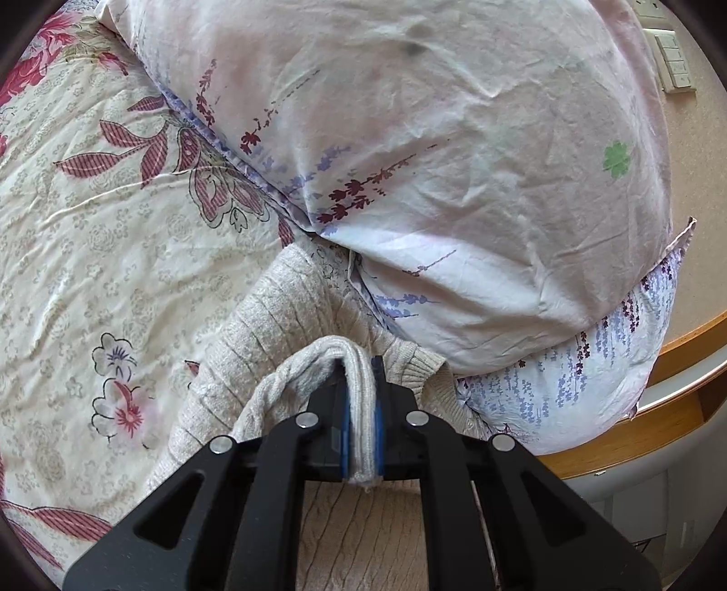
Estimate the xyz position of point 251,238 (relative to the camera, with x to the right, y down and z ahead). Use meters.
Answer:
(-0.061, -0.032, 0.144)

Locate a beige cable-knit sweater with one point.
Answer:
[277,318]

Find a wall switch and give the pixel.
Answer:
(672, 68)

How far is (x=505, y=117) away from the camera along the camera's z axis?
0.295 ft

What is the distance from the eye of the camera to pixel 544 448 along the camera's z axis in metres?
0.36

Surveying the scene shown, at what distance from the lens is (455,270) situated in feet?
0.49

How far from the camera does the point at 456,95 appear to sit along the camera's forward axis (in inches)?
3.44

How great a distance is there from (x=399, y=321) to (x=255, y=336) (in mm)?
119

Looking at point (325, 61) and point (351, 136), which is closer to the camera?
point (325, 61)

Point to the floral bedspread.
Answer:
[91, 227]

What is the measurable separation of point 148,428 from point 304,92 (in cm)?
15.1

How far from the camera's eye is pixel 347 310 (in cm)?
18.3

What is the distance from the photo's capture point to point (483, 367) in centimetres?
22.1

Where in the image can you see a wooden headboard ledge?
(658, 409)

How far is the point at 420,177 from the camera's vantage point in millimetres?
121

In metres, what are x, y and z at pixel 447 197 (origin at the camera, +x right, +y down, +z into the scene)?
(0.041, -0.049, 0.125)

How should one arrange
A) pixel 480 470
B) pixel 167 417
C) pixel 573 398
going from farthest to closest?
pixel 573 398 → pixel 167 417 → pixel 480 470

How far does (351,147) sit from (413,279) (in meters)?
0.09

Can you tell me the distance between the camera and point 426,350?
0.21 metres

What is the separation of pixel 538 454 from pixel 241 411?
0.56 metres
